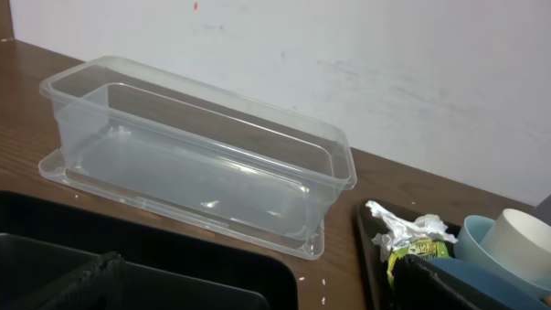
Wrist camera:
Q: Turning the camera which way, right or left, would succeed in moving the white cup at (515, 242) toward the centre of the frame?
A: Right
Q: Between saying the white cup at (515, 242) is on the photo's right and saying it is on the photo's left, which is accurate, the second or the first?
A: The first
